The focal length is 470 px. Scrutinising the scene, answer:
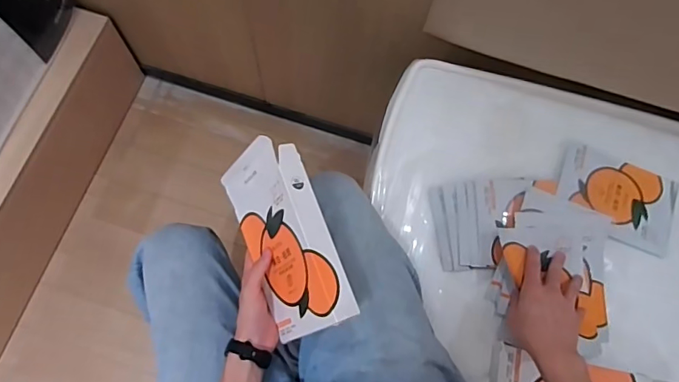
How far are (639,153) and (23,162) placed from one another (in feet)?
3.815

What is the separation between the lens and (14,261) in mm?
1033

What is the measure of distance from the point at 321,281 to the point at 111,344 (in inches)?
33.78

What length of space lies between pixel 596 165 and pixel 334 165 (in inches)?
27.42

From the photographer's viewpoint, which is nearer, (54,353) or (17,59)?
(17,59)

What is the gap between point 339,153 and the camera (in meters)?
1.295

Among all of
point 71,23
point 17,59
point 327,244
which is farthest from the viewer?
point 71,23

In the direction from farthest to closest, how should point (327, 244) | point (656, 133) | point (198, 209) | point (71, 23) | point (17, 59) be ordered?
1. point (198, 209)
2. point (71, 23)
3. point (17, 59)
4. point (656, 133)
5. point (327, 244)

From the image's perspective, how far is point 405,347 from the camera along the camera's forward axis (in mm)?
579

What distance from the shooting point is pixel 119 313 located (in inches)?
45.75

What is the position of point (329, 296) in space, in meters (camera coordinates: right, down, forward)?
(-0.011, 0.116, 0.521)

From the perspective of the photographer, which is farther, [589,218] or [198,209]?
[198,209]

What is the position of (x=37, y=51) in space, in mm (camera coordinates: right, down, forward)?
(-635, -293, 971)

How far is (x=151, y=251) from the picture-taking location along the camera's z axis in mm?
677

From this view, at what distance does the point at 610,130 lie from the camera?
78.9 centimetres

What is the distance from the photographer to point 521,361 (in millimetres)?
627

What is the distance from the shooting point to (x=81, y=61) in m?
1.047

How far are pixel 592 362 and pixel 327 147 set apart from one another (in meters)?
0.833

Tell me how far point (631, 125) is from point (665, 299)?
0.286 m

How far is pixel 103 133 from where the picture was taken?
1.216 meters

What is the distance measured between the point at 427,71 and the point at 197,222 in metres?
0.753

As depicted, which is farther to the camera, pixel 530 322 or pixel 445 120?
pixel 445 120

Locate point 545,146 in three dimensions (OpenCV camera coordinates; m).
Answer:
(0.326, -0.070, 0.755)
